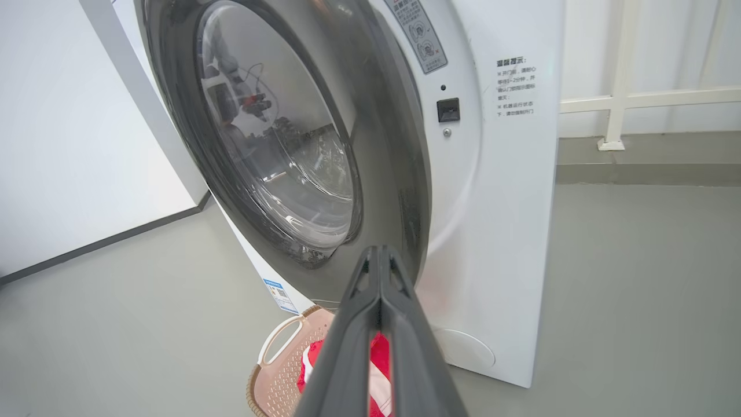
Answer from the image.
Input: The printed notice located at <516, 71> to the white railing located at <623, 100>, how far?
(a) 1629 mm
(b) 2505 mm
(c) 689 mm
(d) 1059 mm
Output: d
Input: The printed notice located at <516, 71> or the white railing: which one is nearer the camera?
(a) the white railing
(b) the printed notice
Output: b
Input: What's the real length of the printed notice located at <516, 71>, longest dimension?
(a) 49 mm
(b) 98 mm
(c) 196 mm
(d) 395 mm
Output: a
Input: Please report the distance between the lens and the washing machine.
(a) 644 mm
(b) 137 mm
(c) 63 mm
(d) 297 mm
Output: d
